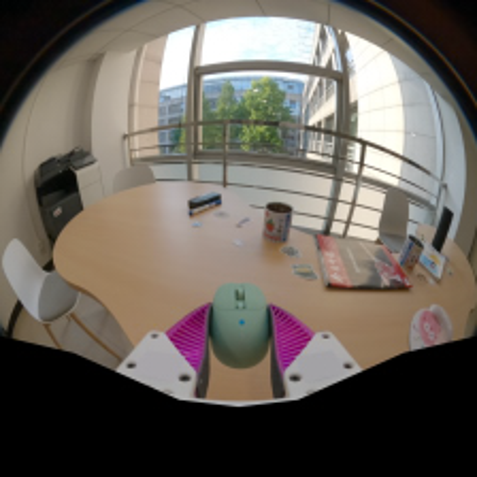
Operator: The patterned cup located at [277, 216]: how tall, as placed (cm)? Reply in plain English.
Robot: Its top is 8.5 centimetres up.
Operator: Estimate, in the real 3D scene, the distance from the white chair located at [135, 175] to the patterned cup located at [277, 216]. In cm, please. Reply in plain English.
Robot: 127.1 centimetres or so.
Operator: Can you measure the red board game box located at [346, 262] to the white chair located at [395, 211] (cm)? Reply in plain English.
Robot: roughly 120.9 centimetres
